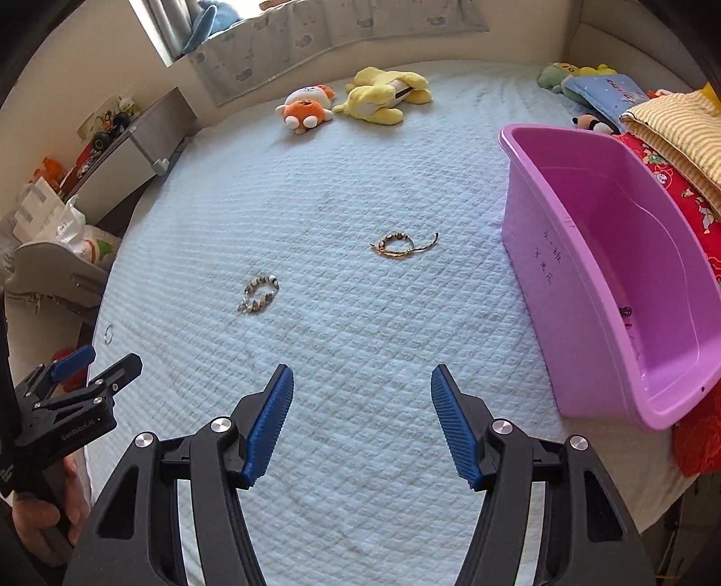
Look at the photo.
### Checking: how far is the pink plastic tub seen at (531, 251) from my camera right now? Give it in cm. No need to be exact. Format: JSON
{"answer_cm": 28}

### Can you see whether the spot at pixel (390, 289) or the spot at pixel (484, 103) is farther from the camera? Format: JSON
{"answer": "spot at pixel (484, 103)"}

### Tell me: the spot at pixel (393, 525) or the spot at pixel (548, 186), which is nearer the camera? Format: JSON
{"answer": "spot at pixel (548, 186)"}

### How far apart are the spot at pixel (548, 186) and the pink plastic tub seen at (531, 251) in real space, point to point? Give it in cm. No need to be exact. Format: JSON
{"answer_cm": 10}

